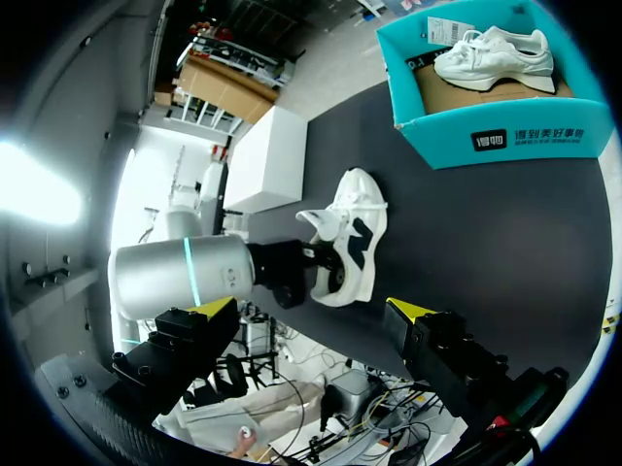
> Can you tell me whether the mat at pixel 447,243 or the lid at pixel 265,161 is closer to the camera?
mat
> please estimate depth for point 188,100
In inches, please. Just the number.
122.7
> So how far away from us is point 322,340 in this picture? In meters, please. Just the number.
0.486
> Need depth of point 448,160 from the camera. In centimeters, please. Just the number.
27.9
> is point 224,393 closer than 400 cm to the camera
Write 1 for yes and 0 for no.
1
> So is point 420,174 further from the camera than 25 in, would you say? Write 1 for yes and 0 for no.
0
